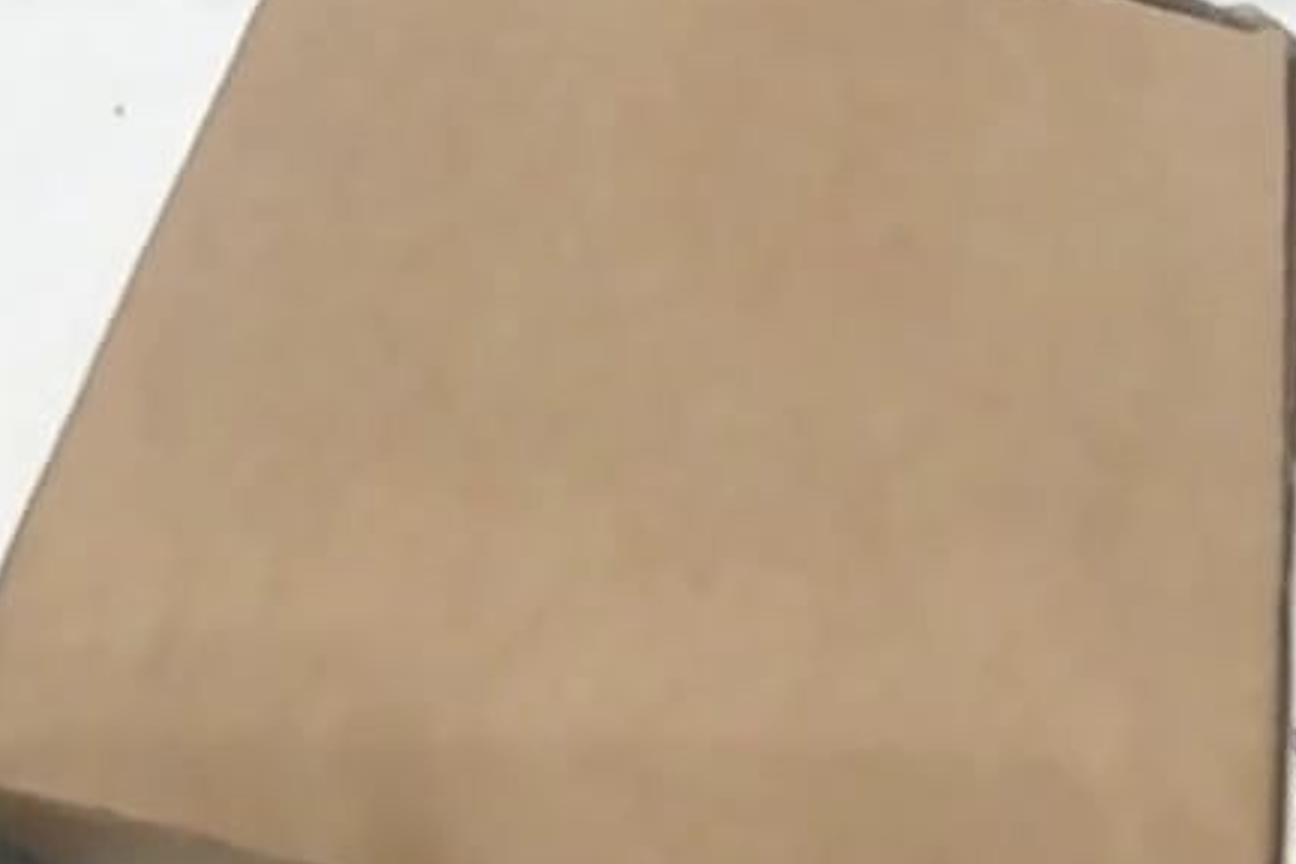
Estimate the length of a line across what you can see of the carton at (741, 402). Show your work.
Real size ≈ 7.9 cm
Endpoints: (137, 266), (1293, 527)
Size in the image = √((1293 − 137)² + (527 − 266)²) = 1185 px
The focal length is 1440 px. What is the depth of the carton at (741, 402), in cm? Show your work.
Depth = focal length × real size / size in the image = 1440 × 7.9 / 1185 = 9.6 cm
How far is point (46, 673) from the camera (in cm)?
8.4
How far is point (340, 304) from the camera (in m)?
0.096
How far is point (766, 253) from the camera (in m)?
0.099
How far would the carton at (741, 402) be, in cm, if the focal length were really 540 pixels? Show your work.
Depth = focal length × real size / size in the image = 540 × 7.9 / 1185 = 3.6 cm
